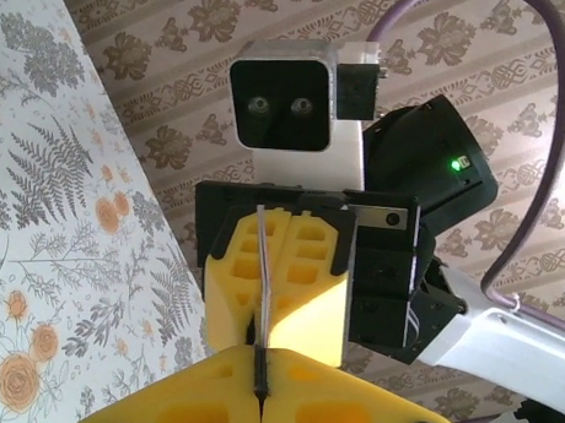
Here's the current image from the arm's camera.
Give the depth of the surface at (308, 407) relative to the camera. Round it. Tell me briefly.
The depth of the surface at (308, 407) is 3 in.
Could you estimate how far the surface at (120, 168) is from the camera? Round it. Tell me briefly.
The camera sees the surface at (120, 168) at a depth of 23 in.
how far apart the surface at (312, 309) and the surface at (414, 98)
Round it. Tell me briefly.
The surface at (312, 309) and the surface at (414, 98) are 22 in apart.
